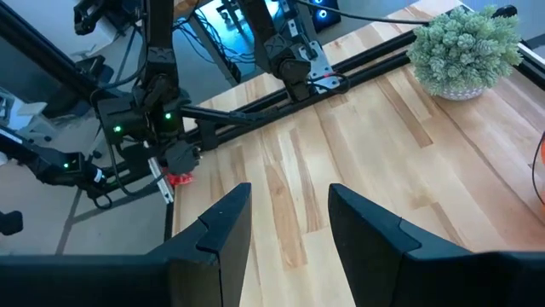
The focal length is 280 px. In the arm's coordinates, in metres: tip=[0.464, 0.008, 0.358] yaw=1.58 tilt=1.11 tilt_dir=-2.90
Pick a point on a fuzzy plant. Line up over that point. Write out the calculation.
Fuzzy plant: pixel (462, 54)
Going straight down, the gripper lands: below the image
Error right in the image ≈ 0.198 m
Error up in the image ≈ 0.319 m
Image right, in the arm's axes = (cos(yaw), sin(yaw)) = (cos(1.58), sin(1.58)) = (-0.009, 1.000)
Image up, in the arm's axes = (-sin(yaw), cos(yaw)) = (-1.000, -0.009)
Move = error right * image right + error up * image up = 0.198 * (-0.009, 1.000) + 0.319 * (-1.000, -0.009) = (-0.321, 0.195) m
New position = tip + move = (0.464, 0.008) + (-0.321, 0.195) = (0.143, 0.203) m
Distance to move = sqrt((-0.321)^2 + 0.195^2) = 0.376 m
Lined up already (within 0.02 m)? 0.376 >= 0.02, so no
